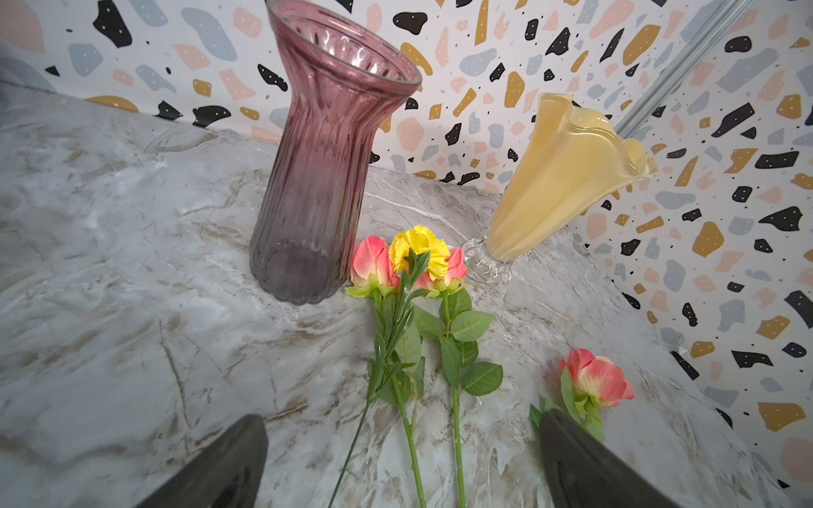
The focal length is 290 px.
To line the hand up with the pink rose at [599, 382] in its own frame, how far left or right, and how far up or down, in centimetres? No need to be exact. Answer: right 24, then down 19
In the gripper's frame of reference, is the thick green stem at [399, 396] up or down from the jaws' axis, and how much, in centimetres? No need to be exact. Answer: down 13
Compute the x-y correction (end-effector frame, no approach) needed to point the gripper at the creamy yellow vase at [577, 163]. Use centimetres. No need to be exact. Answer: right 19, then up 4
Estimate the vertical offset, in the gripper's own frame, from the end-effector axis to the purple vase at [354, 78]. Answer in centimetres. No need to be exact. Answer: up 10
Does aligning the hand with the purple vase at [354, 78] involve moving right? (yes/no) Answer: No.
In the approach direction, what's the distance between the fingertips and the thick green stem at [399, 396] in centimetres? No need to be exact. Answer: 12
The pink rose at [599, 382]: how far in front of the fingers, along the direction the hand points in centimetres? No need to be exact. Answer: 19
